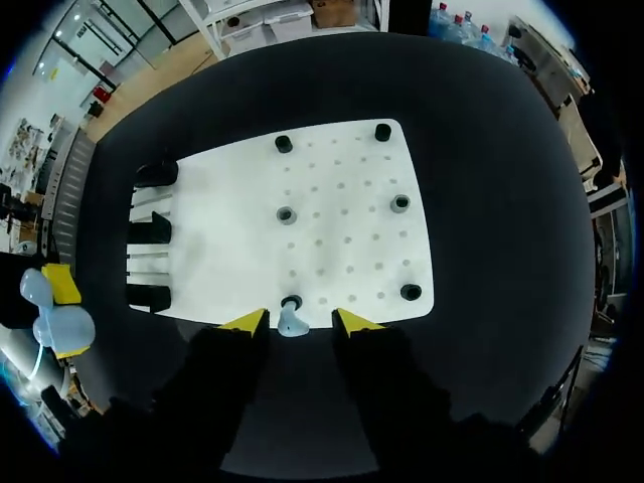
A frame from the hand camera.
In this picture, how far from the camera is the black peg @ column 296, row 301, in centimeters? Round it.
About 14 cm.
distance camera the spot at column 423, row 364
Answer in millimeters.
Estimated at 124 mm.
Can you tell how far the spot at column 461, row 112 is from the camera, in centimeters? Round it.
Depth: 15 cm.
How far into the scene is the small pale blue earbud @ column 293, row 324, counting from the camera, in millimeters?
Roughly 110 mm from the viewpoint.
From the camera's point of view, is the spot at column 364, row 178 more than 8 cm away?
Yes.
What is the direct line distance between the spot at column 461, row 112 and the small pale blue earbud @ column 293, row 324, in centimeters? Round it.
It's about 24 cm.
